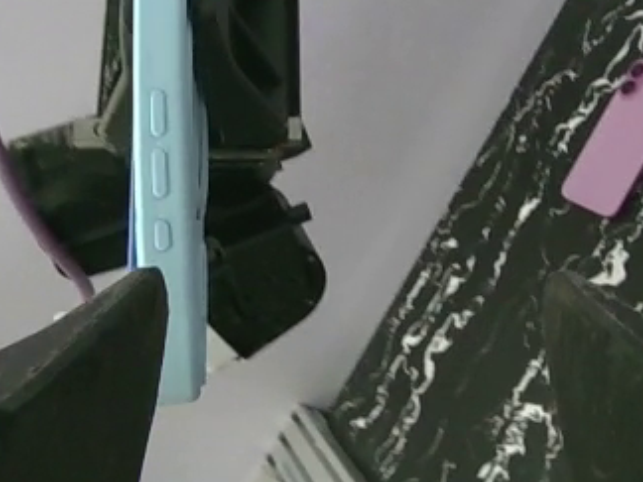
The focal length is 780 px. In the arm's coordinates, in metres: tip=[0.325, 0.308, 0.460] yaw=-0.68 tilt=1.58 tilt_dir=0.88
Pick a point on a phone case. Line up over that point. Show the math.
Phone case: pixel (167, 112)
Going straight down, the gripper lands: right of the image
Gap right in the image ≈ -0.024 m
Gap up in the image ≈ 0.045 m
Image right, in the arm's axes = (cos(yaw), sin(yaw)) = (cos(-0.68), sin(-0.68)) = (0.778, -0.629)
Image up, in the arm's axes = (-sin(yaw), cos(yaw)) = (0.629, 0.778)
Move = gap right · image right + gap up · image up = -0.024 · (0.778, -0.629) + 0.045 · (0.629, 0.778) = (0.010, 0.050) m
Target = tip + move = (0.325, 0.308) + (0.010, 0.050) = (0.335, 0.358) m
Distance to move = √(0.010² + 0.050²) = 0.051 m
Lined up already (within 0.02 m)? 0.051 ≥ 0.02, so no
